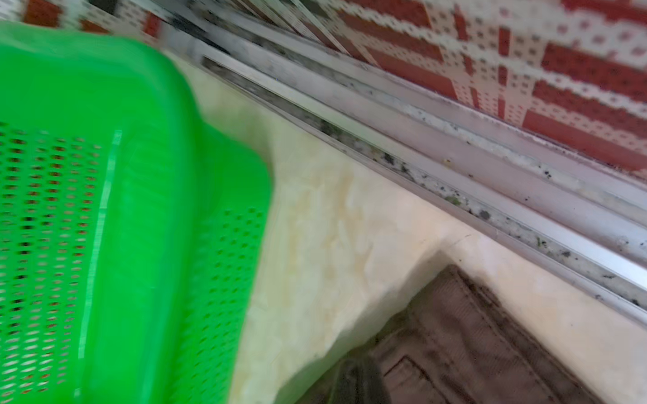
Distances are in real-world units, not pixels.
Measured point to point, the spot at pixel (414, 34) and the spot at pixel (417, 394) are 0.175 meters apart.
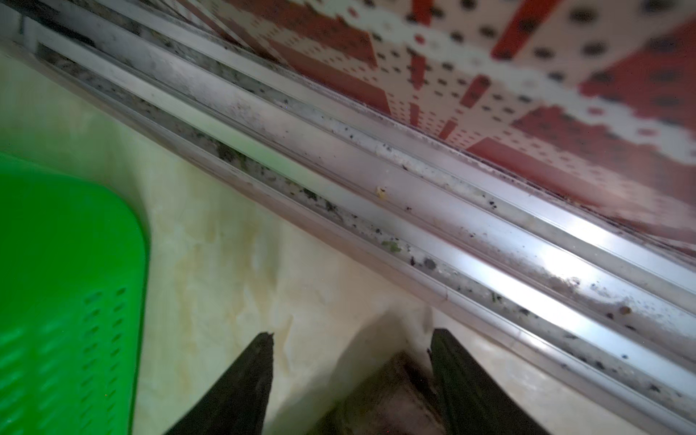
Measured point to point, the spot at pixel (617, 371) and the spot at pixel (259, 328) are 0.160 meters apart.
